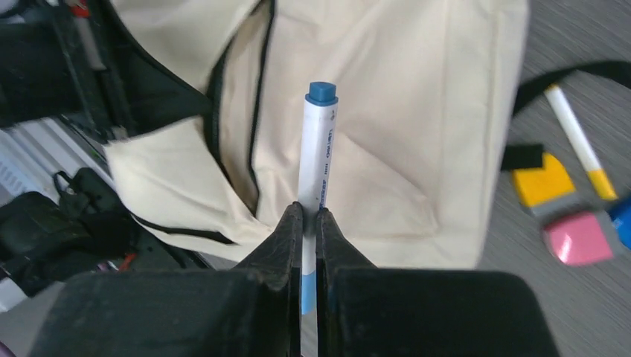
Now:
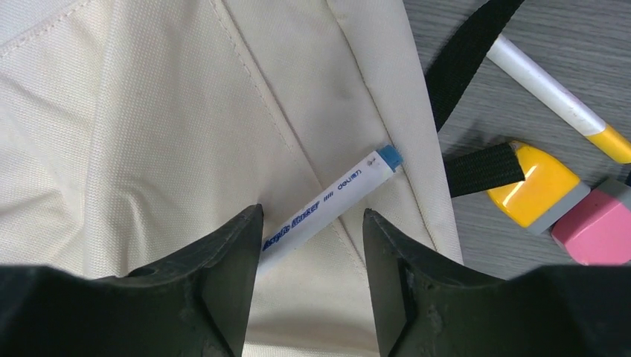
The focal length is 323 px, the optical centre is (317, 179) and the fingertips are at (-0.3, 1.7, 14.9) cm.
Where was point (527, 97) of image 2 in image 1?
[560, 133]
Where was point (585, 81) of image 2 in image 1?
[599, 140]
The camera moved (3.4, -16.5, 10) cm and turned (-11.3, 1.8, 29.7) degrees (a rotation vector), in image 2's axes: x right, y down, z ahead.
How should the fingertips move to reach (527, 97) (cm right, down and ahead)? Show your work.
Same point in image 1: (560, 133)
Lens distortion: small
Corrected for the turn = (560, 133) rotated by (11.3, -1.8, -29.7) degrees = (491, -53)
Disparity in y = -53 - 97 = -150 px
Pixels from centre = -53 - 179 = -232 px
Depth = (focal length × move down - pixels from centre × move ahead) / disparity = (323 × (-16.5) - (-232) × 10) / (-150) = (-5329.5 - (-2320)) / (-150) = -3009.5 / (-150) = 20.1 cm
Right of the camera ≈ 13.2 cm
Down from the camera ≈ -5.2 cm
Offset = (right, down, depth) - fingertips = (13.2, -5.2, 20.1) - (-0.3, 1.7, 14.9) = (13.5, -6.9, 5.2) cm
Between the fingers? no
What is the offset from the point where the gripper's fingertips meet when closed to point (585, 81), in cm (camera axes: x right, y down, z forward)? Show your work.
Same point in image 1: (599, 140)
Lens distortion: small
Corrected for the turn = (599, 140) rotated by (11.3, -1.8, -29.7) degrees = (530, -67)
Disparity in y = -67 - 81 = -148 px
Pixels from centre = -67 - 179 = -246 px
Depth = (focal length × move down - pixels from centre × move ahead) / disparity = (323 × (-16.5) - (-246) × 10) / (-148) = (-5329.5 - (-2460)) / (-148) = -2869.5 / (-148) = 19.4 cm
Right of the camera ≈ 16.4 cm
Down from the camera ≈ -6.0 cm
Offset = (right, down, depth) - fingertips = (16.4, -6.0, 19.4) - (-0.3, 1.7, 14.9) = (16.7, -7.7, 4.5) cm
Between the fingers? no
